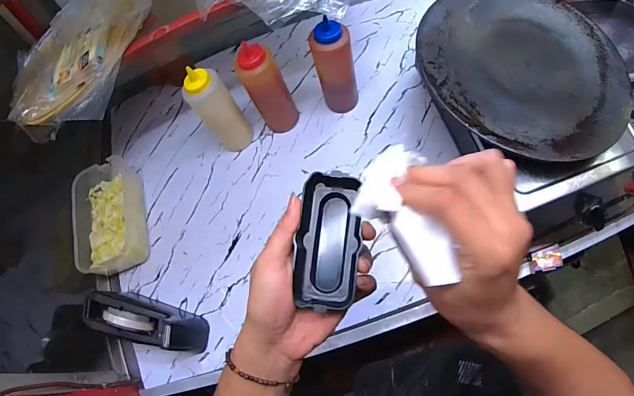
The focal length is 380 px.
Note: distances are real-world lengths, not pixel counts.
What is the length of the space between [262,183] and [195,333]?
27.3cm

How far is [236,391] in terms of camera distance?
11.71 inches

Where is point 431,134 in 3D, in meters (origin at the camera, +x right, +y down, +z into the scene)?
(0.191, -0.110, 0.615)

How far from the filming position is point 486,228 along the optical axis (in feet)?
0.648

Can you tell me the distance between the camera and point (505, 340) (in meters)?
0.241

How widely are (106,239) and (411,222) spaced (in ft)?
2.049

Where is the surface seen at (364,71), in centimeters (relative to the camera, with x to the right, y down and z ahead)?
(8.3, -23.9, 68.1)

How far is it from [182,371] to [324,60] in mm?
540

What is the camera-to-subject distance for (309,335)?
11.83 inches

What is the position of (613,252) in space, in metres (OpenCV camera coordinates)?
(1.327, 0.229, 1.315)

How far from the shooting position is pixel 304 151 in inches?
25.49

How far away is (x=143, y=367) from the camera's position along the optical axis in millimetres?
576

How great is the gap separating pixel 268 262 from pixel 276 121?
40.4 cm

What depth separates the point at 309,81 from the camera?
27.19 inches

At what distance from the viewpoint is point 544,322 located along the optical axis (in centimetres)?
24.9

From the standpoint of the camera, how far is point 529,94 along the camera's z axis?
1.472 ft
